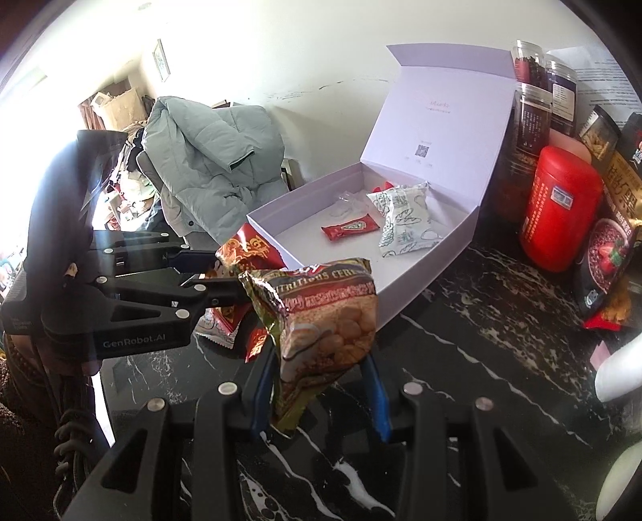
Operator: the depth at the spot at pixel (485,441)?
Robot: 4.5 cm
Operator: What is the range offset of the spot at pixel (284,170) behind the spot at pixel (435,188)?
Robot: 64.9 cm
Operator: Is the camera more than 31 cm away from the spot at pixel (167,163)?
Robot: yes
